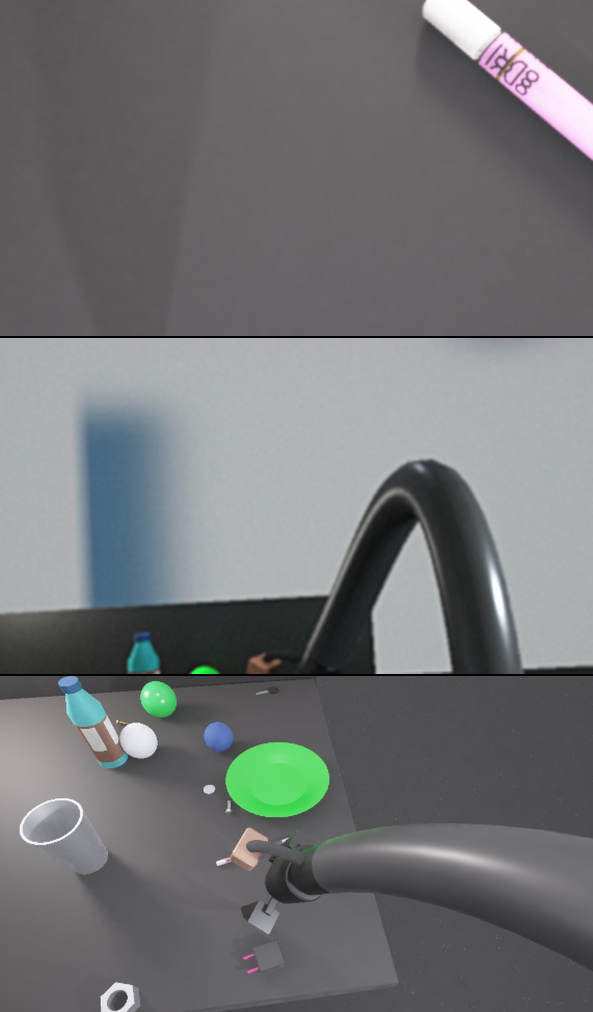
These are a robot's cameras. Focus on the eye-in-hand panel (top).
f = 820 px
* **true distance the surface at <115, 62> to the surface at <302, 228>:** 4.8 cm.
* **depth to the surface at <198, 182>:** 14.7 cm.
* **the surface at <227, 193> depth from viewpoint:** 14.6 cm.
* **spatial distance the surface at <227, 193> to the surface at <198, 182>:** 0.6 cm.
